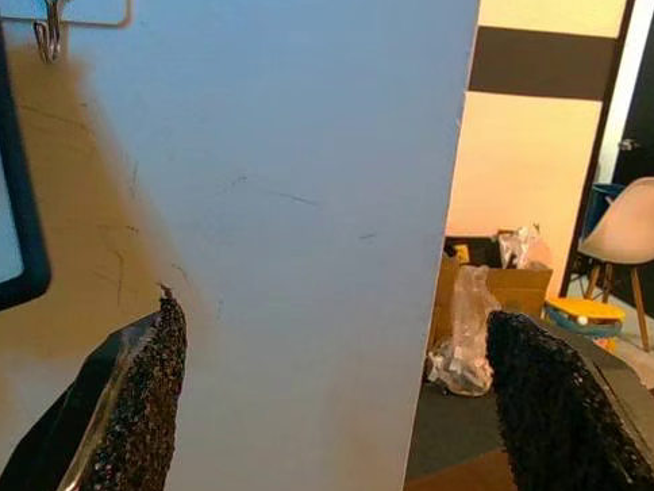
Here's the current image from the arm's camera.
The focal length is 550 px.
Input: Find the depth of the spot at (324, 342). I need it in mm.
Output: 259 millimetres
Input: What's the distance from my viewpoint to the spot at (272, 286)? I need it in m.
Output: 0.246 metres
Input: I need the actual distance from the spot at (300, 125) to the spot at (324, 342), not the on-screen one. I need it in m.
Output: 0.100 metres
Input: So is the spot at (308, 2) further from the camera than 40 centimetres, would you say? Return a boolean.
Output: False
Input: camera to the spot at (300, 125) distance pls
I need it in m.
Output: 0.230 metres
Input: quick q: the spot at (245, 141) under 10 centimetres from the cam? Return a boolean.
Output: False
